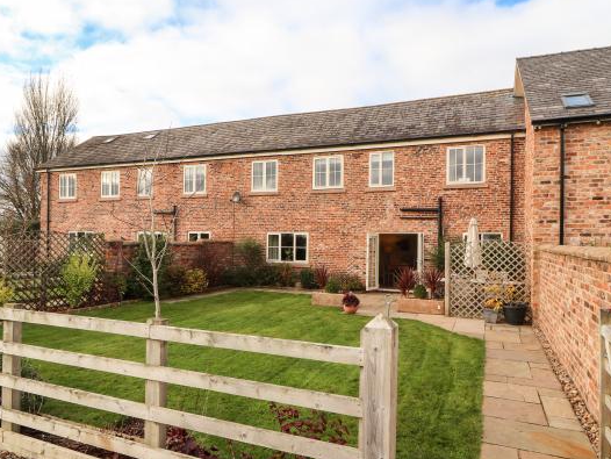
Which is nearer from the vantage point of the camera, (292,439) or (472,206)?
(292,439)

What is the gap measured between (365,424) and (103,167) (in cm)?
2264

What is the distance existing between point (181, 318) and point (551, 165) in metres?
10.00

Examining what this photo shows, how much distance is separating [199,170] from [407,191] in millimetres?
9816

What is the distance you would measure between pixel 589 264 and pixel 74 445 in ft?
20.1

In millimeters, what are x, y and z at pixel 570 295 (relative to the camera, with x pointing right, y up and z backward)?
(4034, -1013, -6087)

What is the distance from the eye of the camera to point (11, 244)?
10065 mm

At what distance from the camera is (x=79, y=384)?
5255mm

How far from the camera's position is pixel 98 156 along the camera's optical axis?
74.5 feet

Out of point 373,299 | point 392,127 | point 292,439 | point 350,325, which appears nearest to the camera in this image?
point 292,439

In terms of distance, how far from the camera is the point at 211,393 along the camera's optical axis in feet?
16.5

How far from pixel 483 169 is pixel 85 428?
46.1ft

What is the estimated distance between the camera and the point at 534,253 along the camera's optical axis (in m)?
10.1

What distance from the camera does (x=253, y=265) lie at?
17.2m

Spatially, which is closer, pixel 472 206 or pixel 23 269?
pixel 23 269

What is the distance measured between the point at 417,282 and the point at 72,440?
10969 millimetres

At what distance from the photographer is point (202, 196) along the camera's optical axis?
1914cm

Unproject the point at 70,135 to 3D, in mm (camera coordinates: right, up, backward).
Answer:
(-18607, 7381, -32794)

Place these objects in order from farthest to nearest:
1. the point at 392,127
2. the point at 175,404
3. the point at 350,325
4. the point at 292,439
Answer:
the point at 392,127, the point at 350,325, the point at 175,404, the point at 292,439

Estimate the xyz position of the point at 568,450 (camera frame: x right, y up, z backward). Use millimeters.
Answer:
(2522, -2116, -3749)

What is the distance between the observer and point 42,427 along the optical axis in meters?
3.56

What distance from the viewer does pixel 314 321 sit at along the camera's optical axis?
393 inches
